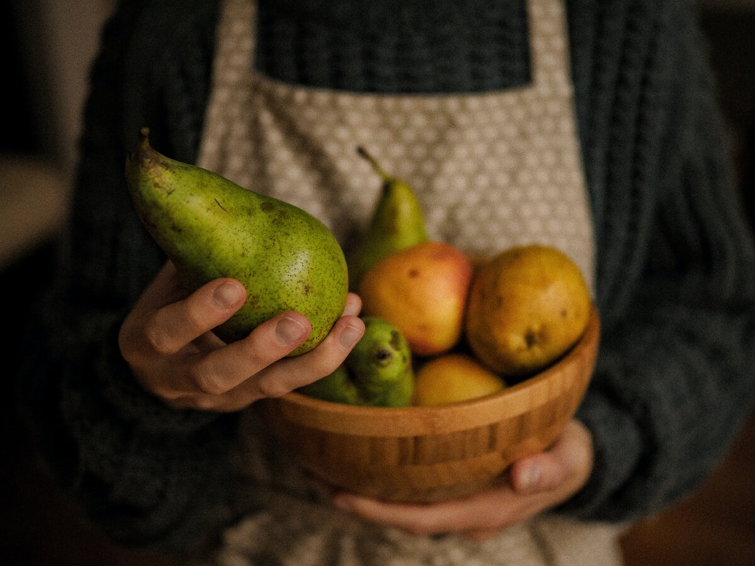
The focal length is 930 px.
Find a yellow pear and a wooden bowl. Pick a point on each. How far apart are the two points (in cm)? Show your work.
Yellow pear: at (525, 309), depth ≈ 54.7 cm
Wooden bowl: at (435, 434), depth ≈ 50.2 cm
Difference in the image plane ≈ 8.6 cm
Depth difference = 54.7 - 50.2 = 4.5 cm
Distance = sqrt(difference in the image plane^2 + depth difference^2) = sqrt(8.6^2 + 4.5^2) = 9.7 cm
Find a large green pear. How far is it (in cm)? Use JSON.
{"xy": [239, 244], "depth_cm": 45.8}
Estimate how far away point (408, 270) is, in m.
0.575
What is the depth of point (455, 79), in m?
0.691
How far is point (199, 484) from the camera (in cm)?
68.6
